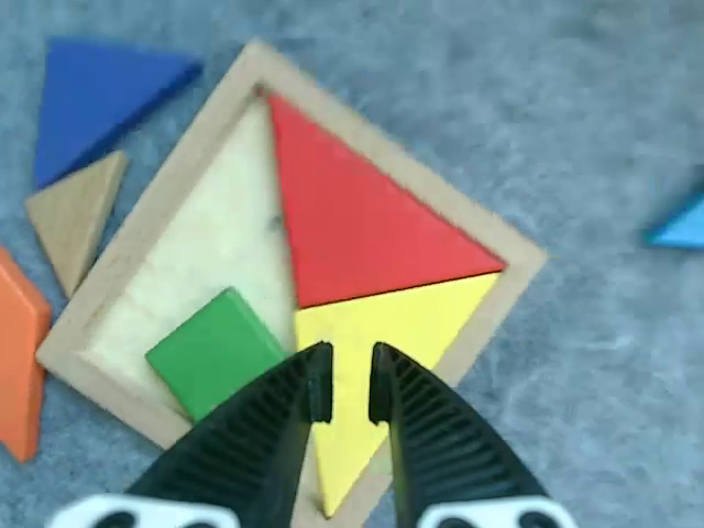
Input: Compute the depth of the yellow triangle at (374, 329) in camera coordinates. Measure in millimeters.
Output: ~159 millimeters
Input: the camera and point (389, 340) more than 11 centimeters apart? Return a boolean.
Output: true
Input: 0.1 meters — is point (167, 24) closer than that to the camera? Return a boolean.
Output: false
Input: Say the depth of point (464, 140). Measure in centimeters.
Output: ~16.8 centimeters
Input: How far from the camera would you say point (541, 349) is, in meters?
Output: ~0.168 meters
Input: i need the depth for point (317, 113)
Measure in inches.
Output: ~6.3 inches
